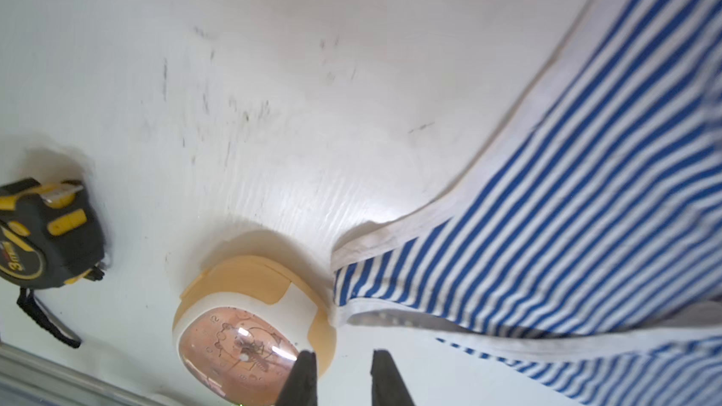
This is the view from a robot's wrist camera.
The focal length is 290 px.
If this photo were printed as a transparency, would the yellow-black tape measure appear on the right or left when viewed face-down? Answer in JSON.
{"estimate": "right"}

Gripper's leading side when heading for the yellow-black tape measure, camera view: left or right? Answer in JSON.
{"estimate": "left"}

